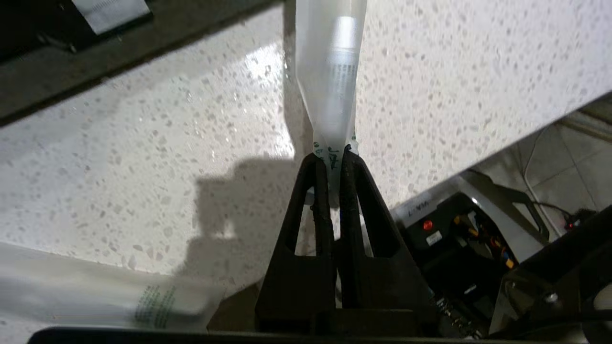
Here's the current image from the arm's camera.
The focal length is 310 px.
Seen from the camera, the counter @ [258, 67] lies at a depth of 7 in.
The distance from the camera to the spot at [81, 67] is 6 in.
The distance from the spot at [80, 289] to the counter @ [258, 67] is 6 in.
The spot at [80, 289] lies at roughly 6 in from the camera.
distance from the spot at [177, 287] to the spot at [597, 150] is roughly 56 in
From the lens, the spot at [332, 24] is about 4 in away.
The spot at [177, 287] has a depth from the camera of 7 in.
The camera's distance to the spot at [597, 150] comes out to 42 in.
